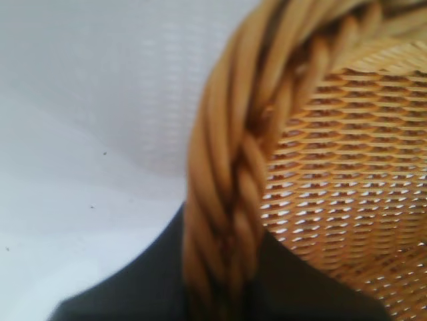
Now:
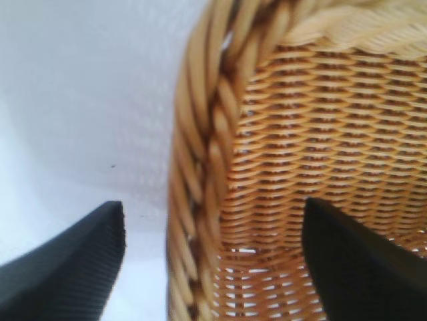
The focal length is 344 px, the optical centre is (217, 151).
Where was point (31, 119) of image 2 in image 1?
[23, 117]
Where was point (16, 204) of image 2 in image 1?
[9, 195]
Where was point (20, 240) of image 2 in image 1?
[13, 230]
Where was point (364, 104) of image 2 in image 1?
[322, 99]
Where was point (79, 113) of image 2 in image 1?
[66, 111]
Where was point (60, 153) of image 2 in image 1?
[49, 147]
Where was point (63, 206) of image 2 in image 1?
[53, 197]
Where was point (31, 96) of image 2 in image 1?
[22, 96]
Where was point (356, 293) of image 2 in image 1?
on the gripper
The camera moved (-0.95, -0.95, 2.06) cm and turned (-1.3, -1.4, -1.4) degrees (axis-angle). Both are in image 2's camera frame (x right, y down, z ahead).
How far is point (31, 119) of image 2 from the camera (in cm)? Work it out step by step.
Match in image 1: (23, 117)
Lens distortion: small
Without the rotation = (23, 117) rotated by (1.3, 1.4, 1.4) degrees = (34, 105)
Shift in y = 105 - 119 = -14 px
Pixels from centre = 105 - 151 = -46 px
Depth = (focal length × move down - pixels from centre × move ahead) / shift = (344 × (-0.95) - (-46) × 2.06) / (-14) = (-326.8 - (-94.76)) / (-14) = -232.04 / (-14) = 16.6 cm
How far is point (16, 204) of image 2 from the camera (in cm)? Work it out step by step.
Match in image 1: (9, 195)
Lens distortion: small
Without the rotation = (9, 195) rotated by (1.3, 1.4, 1.4) degrees = (20, 182)
Shift in y = 182 - 204 = -22 px
Pixels from centre = 182 - 151 = 31 px
Depth = (focal length × move down - pixels from centre × move ahead) / shift = (344 × (-0.95) - 31 × 2.06) / (-22) = (-326.8 - 63.86) / (-22) = -390.66 / (-22) = 17.8 cm
